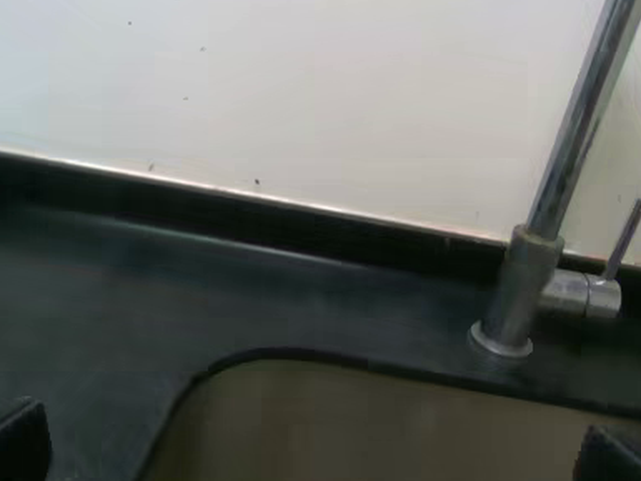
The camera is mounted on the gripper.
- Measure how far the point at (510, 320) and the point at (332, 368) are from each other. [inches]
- 5.3 in
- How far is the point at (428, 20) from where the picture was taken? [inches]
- 16.7 in
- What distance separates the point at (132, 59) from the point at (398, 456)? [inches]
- 14.8 in
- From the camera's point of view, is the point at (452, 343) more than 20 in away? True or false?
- False
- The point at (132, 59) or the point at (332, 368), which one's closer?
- The point at (332, 368)
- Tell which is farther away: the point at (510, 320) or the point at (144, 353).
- The point at (510, 320)
